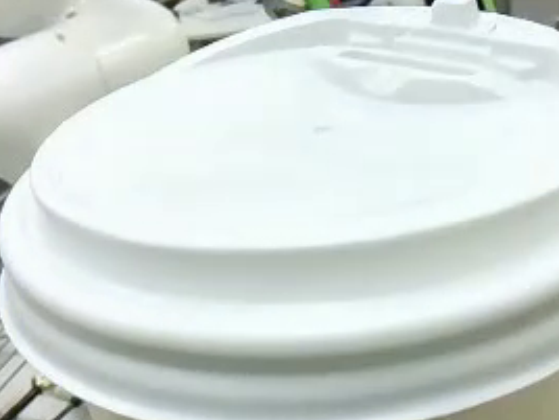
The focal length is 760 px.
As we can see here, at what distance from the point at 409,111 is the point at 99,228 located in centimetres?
3.8

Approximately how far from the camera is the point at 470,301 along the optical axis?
0.208 ft

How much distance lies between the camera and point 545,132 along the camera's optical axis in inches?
3.06

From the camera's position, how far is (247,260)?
2.57 inches

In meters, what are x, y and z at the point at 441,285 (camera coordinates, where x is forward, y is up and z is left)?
(0.065, -0.007, -0.014)

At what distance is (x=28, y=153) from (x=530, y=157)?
25.06 inches

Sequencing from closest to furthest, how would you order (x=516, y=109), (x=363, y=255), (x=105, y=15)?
(x=363, y=255) < (x=516, y=109) < (x=105, y=15)

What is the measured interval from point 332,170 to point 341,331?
0.019 m

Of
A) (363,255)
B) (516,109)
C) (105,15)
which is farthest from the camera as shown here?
(105,15)

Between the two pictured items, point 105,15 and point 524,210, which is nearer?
point 524,210

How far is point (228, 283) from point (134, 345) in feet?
0.036

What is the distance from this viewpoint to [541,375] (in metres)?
0.066

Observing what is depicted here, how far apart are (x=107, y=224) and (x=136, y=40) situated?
2.197 feet

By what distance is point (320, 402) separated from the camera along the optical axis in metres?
0.065

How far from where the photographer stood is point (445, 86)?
9.4 centimetres

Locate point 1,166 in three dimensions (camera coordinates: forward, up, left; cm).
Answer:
(66.7, 4.0, 25.6)

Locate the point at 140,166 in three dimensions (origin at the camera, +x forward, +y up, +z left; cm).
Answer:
(8.3, 0.5, 1.5)

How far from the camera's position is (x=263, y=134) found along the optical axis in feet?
0.284

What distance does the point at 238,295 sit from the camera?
67mm

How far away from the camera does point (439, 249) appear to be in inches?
2.53

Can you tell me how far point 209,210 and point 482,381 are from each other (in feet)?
0.097

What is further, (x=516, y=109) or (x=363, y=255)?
(x=516, y=109)

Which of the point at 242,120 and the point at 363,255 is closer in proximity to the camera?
the point at 363,255
